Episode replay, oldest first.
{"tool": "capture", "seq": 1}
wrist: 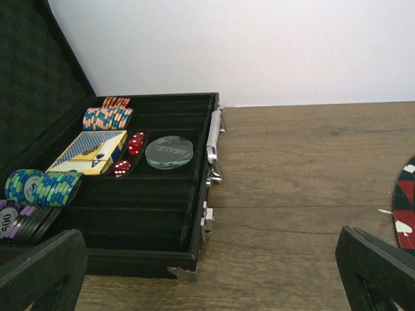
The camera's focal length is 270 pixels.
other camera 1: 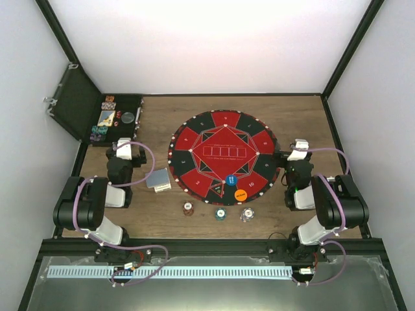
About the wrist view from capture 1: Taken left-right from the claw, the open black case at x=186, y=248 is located 0.018m to the left.
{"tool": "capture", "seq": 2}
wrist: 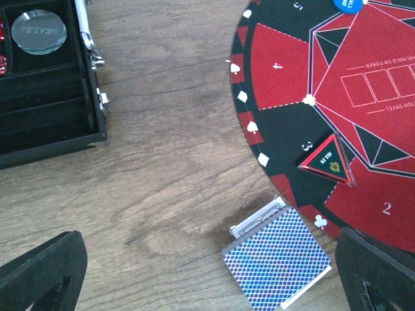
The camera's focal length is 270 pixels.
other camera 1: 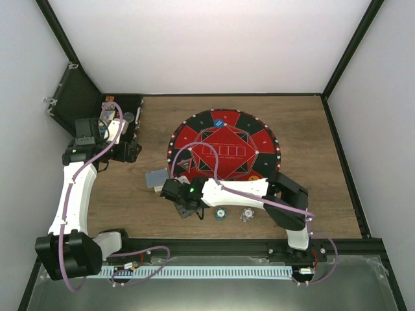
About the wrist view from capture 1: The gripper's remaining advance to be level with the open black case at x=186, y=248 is 0.080m.
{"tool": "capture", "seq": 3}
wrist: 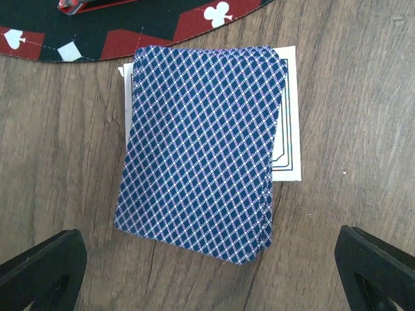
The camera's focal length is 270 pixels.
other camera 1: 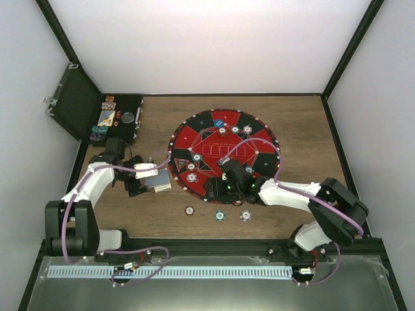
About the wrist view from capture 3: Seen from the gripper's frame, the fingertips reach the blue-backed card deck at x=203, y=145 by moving 0.003m to the left, 0.024m up and 0.033m forward.
